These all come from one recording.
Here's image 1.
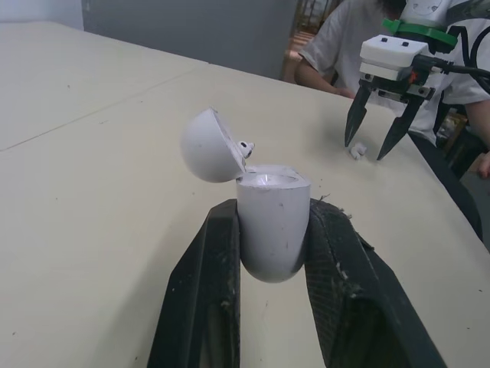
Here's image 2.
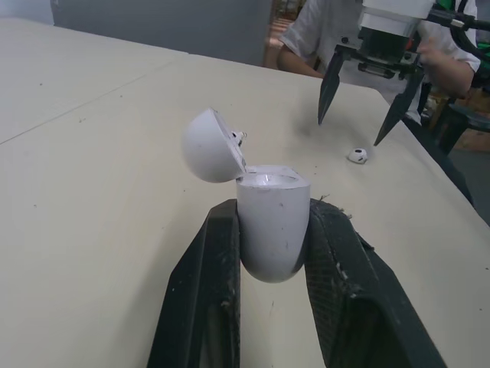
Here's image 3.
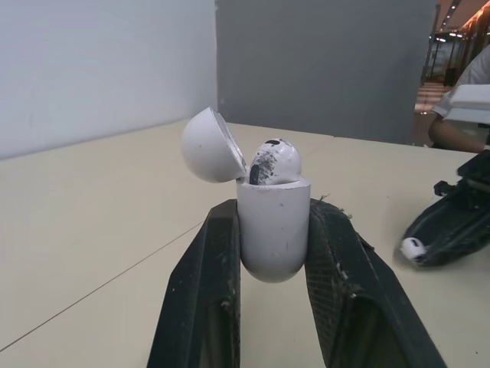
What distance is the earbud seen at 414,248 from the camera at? approximately 22.9 centimetres
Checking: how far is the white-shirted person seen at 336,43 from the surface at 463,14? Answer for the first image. approximately 70.8 centimetres
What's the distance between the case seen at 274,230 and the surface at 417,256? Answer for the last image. approximately 20.0 centimetres
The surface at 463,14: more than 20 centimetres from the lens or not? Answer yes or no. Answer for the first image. yes
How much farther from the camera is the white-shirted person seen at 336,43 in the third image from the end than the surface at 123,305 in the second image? 78.1 centimetres
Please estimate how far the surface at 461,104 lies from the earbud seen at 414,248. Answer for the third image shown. approximately 10.8 centimetres
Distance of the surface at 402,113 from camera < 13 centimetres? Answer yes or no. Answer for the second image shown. no
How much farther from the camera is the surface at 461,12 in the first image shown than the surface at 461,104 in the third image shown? 8.1 centimetres
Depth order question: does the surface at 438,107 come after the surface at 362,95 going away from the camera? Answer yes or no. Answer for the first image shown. yes
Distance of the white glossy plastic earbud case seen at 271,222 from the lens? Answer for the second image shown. approximately 7.4 centimetres
